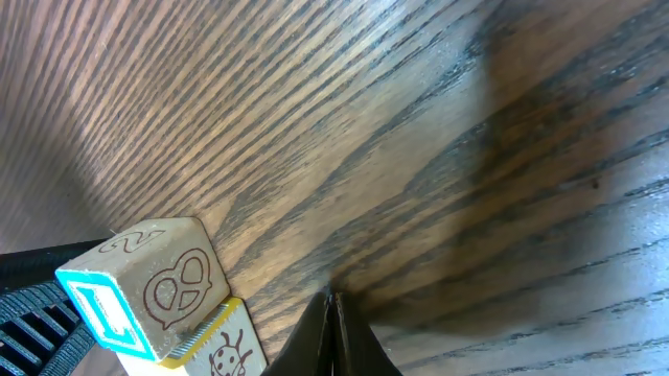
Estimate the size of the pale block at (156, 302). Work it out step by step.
True size: about 3.8 cm
Opposite edges: (120, 234), (178, 341)
Size in pixels = sqrt((178 - 120)^2 + (341 - 234)^2) = 122 px
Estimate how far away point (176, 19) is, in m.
0.080
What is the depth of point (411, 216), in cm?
7.5
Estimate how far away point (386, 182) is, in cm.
7.4
